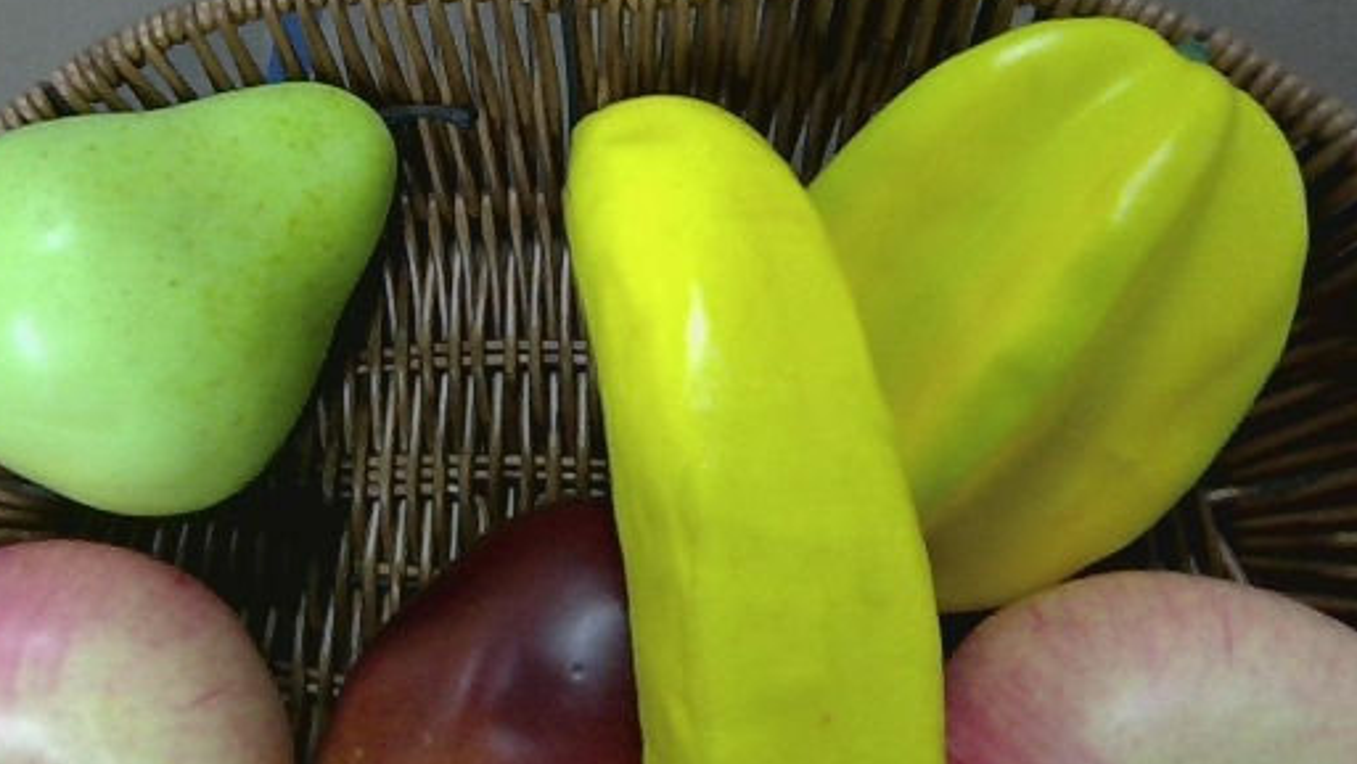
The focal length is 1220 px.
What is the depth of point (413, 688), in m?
0.193
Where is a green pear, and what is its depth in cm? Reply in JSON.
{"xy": [117, 289], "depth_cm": 18.9}
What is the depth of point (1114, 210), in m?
0.166
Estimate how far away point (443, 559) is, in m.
0.245
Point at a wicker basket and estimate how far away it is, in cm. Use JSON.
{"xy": [451, 421], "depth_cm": 25.0}
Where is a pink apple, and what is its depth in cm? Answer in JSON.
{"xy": [56, 717], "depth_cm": 18.2}
